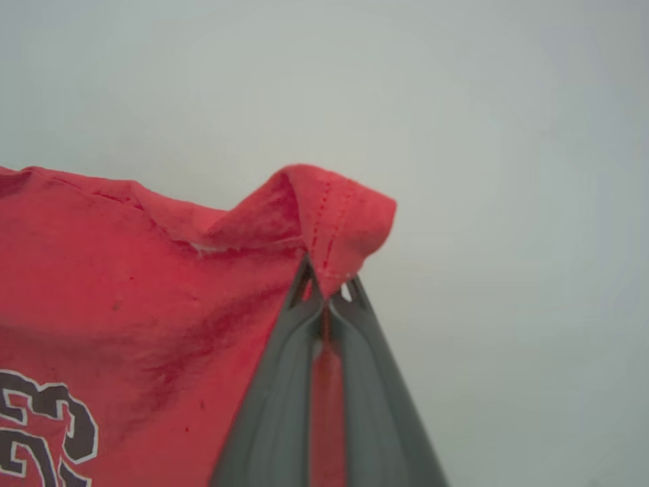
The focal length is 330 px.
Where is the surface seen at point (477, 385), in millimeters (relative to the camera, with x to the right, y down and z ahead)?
(174, 162, 373)

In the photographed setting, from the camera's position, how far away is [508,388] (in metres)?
0.362

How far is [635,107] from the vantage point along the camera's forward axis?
9.50 inches

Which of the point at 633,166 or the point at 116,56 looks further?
the point at 116,56

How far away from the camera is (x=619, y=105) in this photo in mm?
244

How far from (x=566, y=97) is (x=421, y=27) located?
0.131 metres

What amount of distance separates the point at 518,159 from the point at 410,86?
11.3 cm

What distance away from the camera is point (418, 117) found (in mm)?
295

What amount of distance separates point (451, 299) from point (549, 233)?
4.34 inches

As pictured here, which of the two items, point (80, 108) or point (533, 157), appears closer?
point (533, 157)

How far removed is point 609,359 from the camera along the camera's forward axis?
0.316 m

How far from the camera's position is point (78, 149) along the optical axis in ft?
1.455

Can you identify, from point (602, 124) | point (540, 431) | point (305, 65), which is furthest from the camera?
point (540, 431)

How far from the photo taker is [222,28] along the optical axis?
323 millimetres

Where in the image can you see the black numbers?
(39, 408)

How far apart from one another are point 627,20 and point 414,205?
0.226 m

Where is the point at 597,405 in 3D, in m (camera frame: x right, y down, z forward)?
(0.287, 0.170, 0.336)

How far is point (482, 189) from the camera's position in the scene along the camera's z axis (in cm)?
29.8
